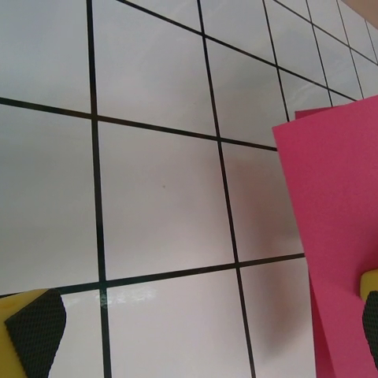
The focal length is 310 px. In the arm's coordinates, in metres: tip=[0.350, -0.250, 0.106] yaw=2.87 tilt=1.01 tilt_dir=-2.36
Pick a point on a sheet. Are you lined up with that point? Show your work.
Sheet: pixel (367, 196)
Where the gripper would land if it went straight down: (99, 306)
Gap right in the picture: about 0.104 m
Gap up in the picture: about 0.056 m
Picture right, in the arm's axes = (cos(yaw), sin(yaw)) = (cos(2.87), sin(2.87)) = (-0.963, 0.268)
Picture up, in the arm's axes = (-sin(yaw), cos(yaw)) = (-0.268, -0.963)
Move = gap right * picture right + gap up * picture up = 0.104 * (-0.963, 0.268) + 0.056 * (-0.268, -0.963) = (-0.115, -0.026) m
Target = tip + move = (0.350, -0.250) + (-0.115, -0.026) = (0.235, -0.276) m
Distance to move = sqrt((-0.115)^2 + (-0.026)^2) = 0.118 m
Lined up (within 0.02 m)? 0.118 >= 0.02, so no
